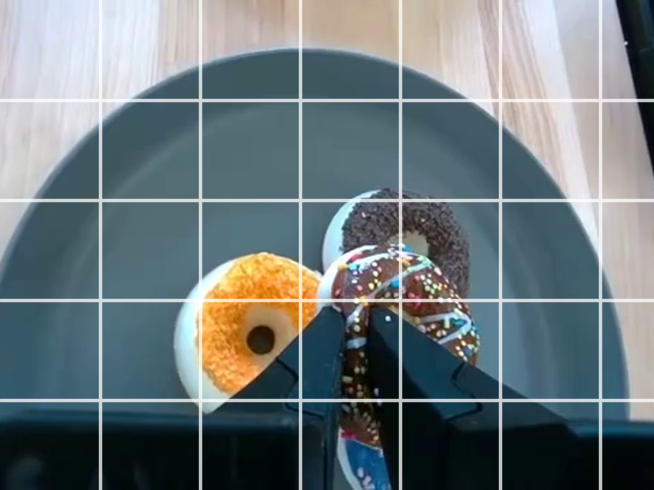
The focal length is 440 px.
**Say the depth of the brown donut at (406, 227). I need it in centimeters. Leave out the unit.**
14.7

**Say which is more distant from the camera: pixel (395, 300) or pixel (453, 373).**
pixel (395, 300)

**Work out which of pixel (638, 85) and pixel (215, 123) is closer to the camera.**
pixel (215, 123)

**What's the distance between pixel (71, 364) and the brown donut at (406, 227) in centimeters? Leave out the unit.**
11.0

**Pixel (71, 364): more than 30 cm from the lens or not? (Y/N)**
N

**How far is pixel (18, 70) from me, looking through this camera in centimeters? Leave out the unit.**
14.4

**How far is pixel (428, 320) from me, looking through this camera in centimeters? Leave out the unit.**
11.3

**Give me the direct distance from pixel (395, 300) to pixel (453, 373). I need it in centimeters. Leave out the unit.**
4.1

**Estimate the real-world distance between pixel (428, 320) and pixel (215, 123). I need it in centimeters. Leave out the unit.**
9.2

